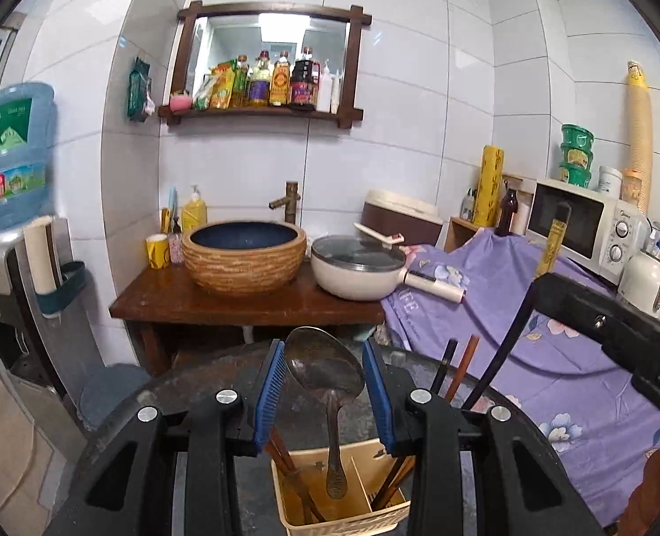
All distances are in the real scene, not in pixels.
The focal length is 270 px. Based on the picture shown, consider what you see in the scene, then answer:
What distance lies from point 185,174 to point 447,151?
1.110m

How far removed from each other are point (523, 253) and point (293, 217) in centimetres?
83.8

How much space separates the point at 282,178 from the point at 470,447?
40.95 inches

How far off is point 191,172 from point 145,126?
0.275 meters

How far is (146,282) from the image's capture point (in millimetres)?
735

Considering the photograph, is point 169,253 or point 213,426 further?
point 169,253

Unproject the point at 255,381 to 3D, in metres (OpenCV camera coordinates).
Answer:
(-0.026, 0.041, 0.089)

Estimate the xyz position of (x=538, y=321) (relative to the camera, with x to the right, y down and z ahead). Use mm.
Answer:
(617, 154, 620)

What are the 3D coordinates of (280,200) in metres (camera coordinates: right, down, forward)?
(-0.170, -0.231, 0.906)

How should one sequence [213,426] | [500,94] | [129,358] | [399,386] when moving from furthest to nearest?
[500,94] > [129,358] > [399,386] > [213,426]

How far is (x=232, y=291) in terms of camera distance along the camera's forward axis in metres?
0.685

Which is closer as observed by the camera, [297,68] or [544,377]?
[544,377]

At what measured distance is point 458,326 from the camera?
693mm

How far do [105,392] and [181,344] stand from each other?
35.6 centimetres

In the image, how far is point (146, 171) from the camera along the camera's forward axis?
76.9 centimetres

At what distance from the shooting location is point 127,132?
587 millimetres

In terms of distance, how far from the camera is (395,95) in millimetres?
938

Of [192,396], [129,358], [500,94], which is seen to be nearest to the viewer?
[192,396]

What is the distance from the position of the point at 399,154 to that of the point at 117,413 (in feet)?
3.983

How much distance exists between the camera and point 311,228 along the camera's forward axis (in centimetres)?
109.1

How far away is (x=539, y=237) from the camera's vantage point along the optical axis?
0.776 metres

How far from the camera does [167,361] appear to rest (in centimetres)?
72.5

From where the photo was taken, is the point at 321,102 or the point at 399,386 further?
the point at 321,102
